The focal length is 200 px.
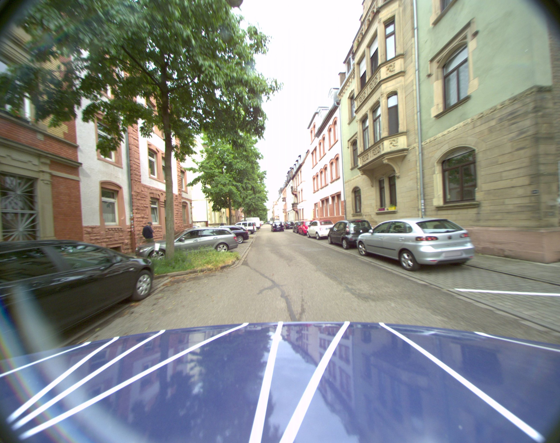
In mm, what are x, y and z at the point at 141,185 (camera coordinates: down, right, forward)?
(-2395, -8840, 12455)

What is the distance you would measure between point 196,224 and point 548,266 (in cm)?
2820

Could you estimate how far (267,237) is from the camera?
22.4 meters

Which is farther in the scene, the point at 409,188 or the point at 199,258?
the point at 409,188

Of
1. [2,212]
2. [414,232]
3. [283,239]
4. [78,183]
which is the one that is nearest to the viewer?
[414,232]

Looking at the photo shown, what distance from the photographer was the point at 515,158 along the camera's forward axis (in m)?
5.51

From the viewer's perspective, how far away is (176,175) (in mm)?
17569

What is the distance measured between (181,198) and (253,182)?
284 inches

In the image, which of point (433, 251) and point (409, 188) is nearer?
point (433, 251)

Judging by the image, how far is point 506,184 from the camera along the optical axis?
5773 mm

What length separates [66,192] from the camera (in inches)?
313

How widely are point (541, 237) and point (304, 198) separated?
30235mm

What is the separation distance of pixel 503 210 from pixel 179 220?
1971cm

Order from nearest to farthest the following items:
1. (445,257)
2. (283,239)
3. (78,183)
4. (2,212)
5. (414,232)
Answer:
(445,257) → (414,232) → (2,212) → (78,183) → (283,239)

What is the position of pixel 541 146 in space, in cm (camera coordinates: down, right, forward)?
(-196, 666, 503)

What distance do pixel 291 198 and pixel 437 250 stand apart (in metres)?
46.5

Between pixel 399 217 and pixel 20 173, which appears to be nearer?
pixel 20 173

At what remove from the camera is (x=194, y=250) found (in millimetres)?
9019

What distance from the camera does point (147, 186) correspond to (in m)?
13.1

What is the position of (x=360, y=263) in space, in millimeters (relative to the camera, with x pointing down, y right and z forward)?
(1490, 2974, 7328)

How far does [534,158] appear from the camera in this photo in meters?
5.13

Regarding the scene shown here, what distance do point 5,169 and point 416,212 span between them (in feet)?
49.3

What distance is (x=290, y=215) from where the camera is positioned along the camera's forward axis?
54474 millimetres
